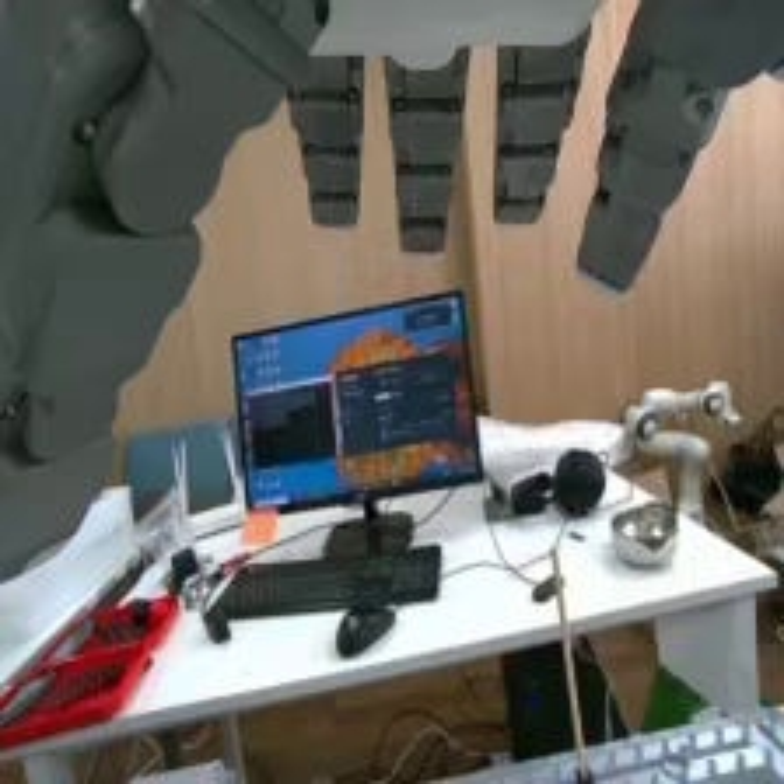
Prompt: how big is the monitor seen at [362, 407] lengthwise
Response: I'd put the monitor seen at [362, 407] at 542 mm.

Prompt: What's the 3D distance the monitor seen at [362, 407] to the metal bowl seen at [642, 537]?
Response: I get 592 mm.

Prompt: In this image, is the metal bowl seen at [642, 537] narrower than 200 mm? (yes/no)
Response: yes

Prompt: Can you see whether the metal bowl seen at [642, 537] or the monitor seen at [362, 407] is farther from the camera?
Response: That's the monitor.

